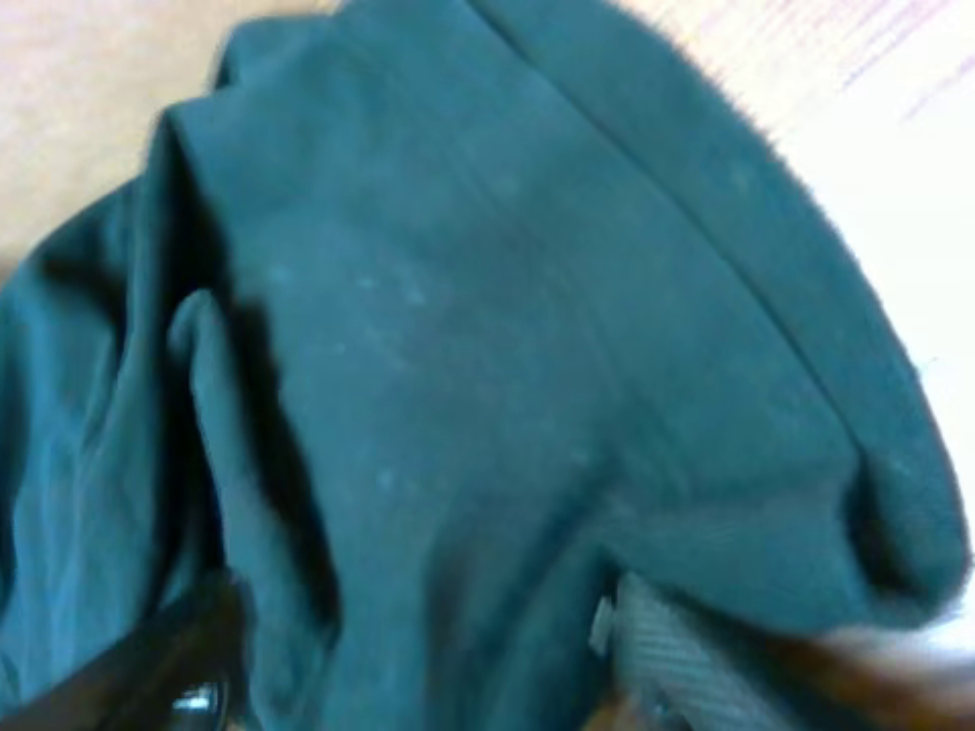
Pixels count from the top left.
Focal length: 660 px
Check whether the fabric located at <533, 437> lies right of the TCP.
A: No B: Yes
B

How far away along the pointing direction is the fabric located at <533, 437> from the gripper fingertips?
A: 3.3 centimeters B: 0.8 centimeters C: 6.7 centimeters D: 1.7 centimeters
A

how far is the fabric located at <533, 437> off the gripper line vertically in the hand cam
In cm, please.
Up: 0.8 centimeters.

